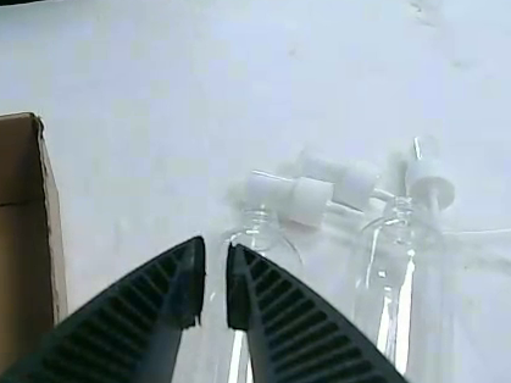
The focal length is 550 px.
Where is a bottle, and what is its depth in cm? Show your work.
Pixel: (403, 307)
Endpoints: (353, 303), (451, 303)
Span in the image = 451 - 353 = 98 px
True span: about 4.6 cm
Distance = focal length * true span / span in the image = 550 * 4.6 / 98 = 25.8 cm
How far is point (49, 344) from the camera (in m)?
0.10
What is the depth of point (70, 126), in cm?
33.9
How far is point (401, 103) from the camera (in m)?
0.36
